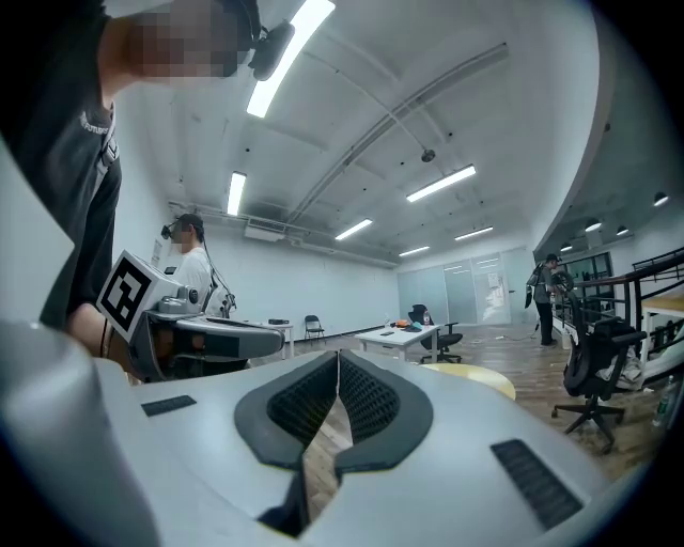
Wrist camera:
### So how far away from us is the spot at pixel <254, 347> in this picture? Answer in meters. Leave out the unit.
0.141

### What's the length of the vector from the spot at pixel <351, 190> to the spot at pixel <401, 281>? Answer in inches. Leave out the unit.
199.9

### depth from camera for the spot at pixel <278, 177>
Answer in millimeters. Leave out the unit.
2827

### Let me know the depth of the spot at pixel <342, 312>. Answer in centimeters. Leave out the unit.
549.0

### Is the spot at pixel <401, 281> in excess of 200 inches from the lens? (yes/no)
Yes.

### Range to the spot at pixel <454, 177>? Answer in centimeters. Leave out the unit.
197.7

